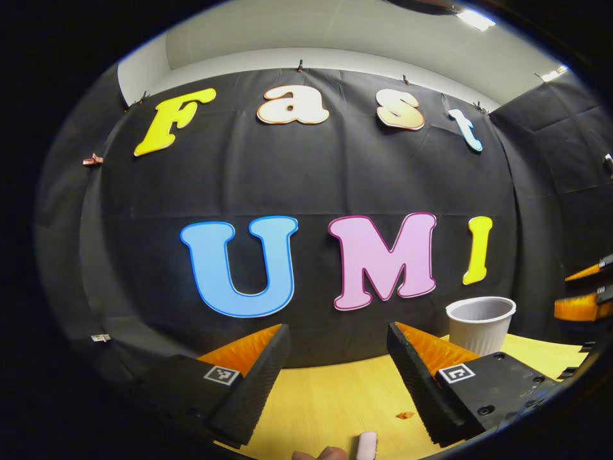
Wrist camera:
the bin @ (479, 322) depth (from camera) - 32 cm
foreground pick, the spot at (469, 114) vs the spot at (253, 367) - The spot at (253, 367)
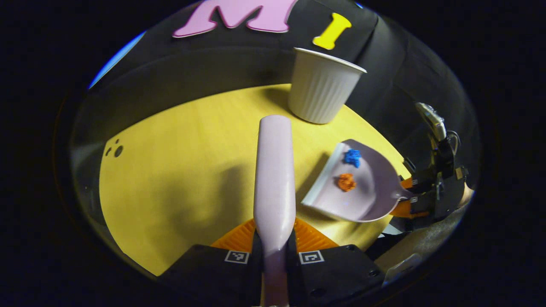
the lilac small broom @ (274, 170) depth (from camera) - 12 cm
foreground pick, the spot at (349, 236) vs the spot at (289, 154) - The spot at (289, 154)
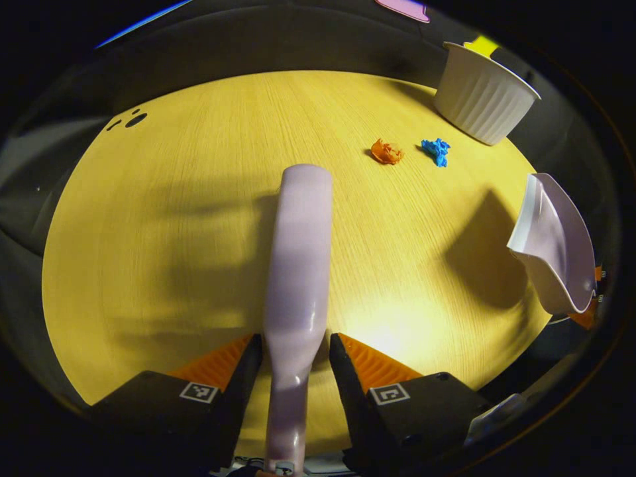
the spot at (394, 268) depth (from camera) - 18 cm
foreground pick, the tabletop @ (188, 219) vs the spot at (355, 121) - The tabletop @ (188, 219)
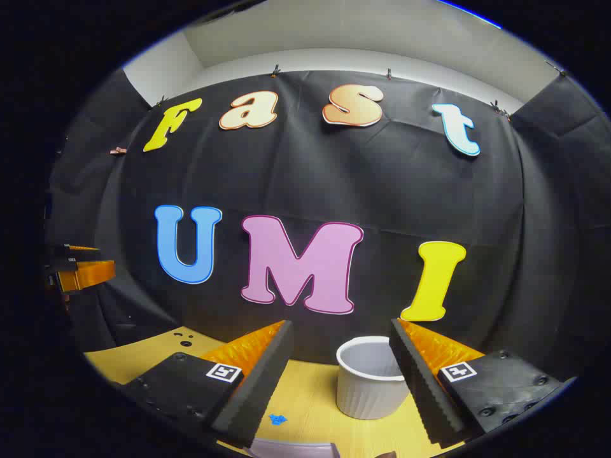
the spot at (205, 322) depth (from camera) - 64 cm
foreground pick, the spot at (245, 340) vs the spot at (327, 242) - The spot at (245, 340)
